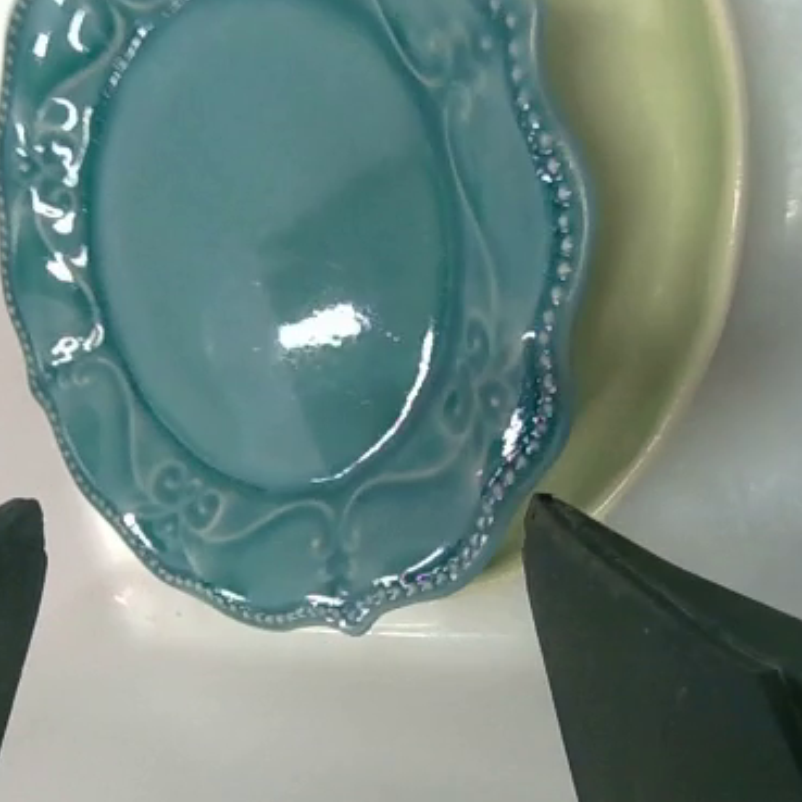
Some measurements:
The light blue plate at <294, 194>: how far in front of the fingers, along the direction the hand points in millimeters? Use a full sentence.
Along the tool axis, the light blue plate at <294, 194> sits beyond the tool tip by 99 mm.
